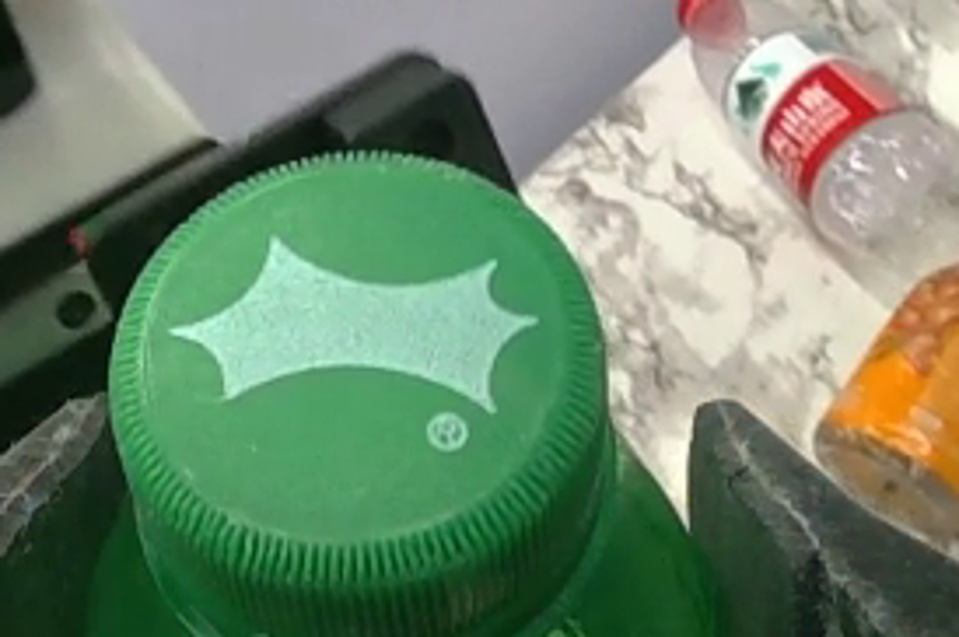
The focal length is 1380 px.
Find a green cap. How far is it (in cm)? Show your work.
Pixel: (355, 358)
Edge pixels: (123, 455), (604, 381)
Size in the image = √((604 - 123)² + (455 - 381)²) = 487 px
Real size ≈ 3.9 cm
Depth = focal length · real size / size in the image = 1380 · 3.9 / 487 = 11.1 cm
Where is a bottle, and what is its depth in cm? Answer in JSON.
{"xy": [404, 614], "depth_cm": 10.4}
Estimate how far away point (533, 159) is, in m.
0.853
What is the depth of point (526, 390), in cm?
11.0
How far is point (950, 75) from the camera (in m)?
0.649
